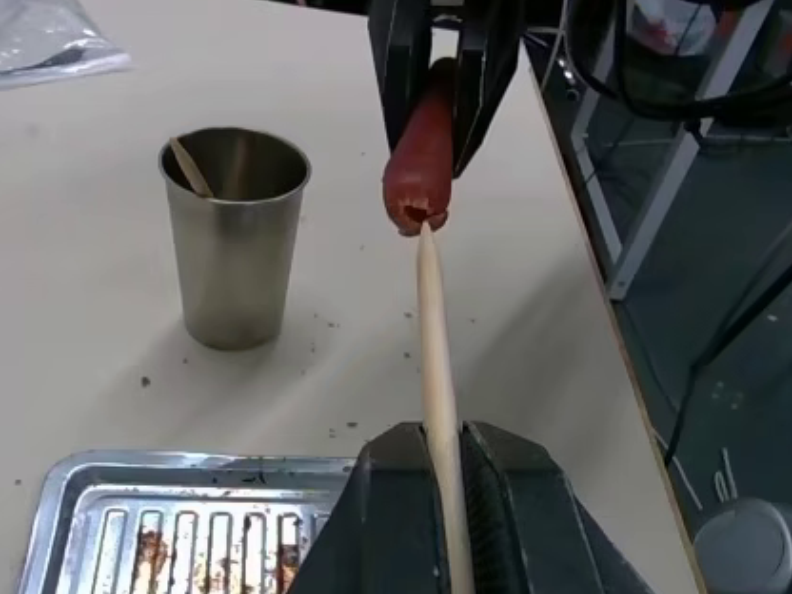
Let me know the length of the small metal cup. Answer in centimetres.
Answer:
roughly 9.3 cm
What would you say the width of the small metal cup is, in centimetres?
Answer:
roughly 4.9 cm
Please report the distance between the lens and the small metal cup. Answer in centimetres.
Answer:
roughly 29.0 cm
